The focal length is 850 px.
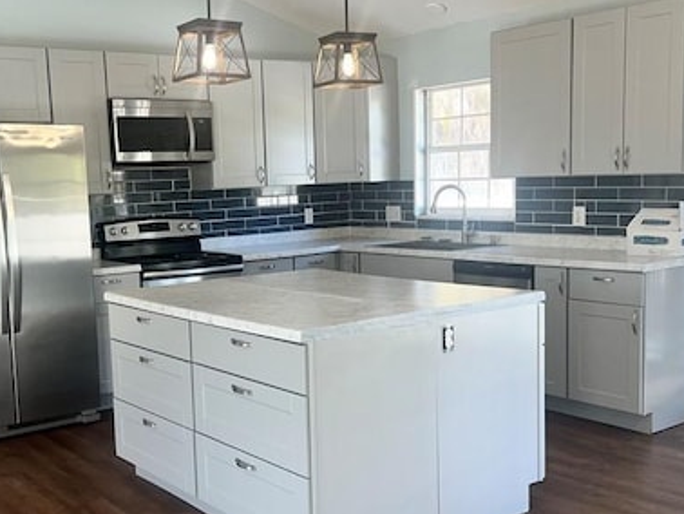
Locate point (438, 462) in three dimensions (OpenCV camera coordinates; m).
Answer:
(0.35, 0.76, 3.16)

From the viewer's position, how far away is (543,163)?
514 centimetres

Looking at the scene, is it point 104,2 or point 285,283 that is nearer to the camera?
point 285,283

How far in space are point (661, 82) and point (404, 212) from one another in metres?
2.33

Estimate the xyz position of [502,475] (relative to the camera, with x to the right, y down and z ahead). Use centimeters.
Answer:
(63, 86, 339)

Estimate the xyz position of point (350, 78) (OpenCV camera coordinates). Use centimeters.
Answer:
(3, -66, 319)

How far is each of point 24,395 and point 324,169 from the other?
2.72 m

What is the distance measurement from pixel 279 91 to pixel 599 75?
87.5 inches

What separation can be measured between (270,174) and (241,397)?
3171 millimetres

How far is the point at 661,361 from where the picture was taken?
4522 millimetres

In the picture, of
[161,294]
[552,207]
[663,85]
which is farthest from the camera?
[552,207]

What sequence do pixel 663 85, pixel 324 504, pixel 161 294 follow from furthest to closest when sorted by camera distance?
1. pixel 663 85
2. pixel 161 294
3. pixel 324 504

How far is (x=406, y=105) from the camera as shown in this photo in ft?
20.9

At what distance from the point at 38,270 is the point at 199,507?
1.87 m

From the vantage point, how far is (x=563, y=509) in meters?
3.53

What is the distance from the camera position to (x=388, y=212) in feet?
21.8

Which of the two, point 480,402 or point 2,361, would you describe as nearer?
point 480,402

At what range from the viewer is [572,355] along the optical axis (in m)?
4.76

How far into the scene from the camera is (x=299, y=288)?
3.68m

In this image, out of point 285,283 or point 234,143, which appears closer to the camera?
point 285,283

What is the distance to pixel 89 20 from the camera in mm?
5513

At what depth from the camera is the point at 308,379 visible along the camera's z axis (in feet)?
9.02

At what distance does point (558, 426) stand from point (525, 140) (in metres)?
1.70
